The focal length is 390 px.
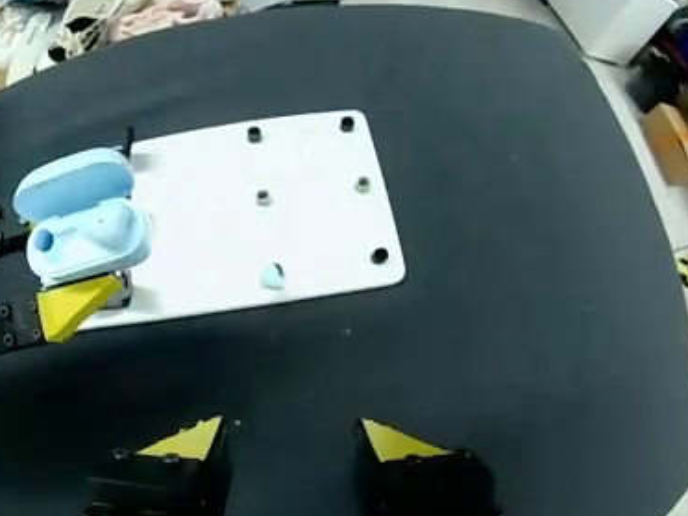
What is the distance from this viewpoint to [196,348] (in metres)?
0.269

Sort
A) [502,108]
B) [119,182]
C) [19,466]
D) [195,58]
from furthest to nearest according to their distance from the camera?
[502,108] > [195,58] > [19,466] > [119,182]

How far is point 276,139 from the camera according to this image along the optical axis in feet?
1.046

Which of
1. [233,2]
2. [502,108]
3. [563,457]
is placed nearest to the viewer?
[563,457]

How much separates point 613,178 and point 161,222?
48.5 cm

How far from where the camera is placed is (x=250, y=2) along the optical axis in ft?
4.334

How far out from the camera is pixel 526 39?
43.3cm

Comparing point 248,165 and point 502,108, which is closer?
point 248,165

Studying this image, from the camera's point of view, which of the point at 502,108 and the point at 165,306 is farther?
the point at 502,108

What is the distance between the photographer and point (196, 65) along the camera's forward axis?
1.128ft

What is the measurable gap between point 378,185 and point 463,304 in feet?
0.392

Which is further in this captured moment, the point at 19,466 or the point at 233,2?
the point at 233,2

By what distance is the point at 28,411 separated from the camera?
228 millimetres

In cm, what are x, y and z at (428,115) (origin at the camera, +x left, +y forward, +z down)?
(-8.5, 35.9, -13.9)

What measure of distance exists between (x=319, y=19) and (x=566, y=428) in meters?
0.490

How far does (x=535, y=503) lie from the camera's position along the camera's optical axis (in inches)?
10.65

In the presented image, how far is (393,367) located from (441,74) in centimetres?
30.2

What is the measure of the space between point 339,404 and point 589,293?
266 millimetres

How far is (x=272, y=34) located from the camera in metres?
0.368

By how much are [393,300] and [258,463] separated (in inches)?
6.33

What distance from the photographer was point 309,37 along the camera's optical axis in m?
0.372

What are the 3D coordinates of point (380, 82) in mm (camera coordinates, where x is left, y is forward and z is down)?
(-40, 364, -176)

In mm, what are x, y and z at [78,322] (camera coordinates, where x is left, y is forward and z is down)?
(106, 129, 25)
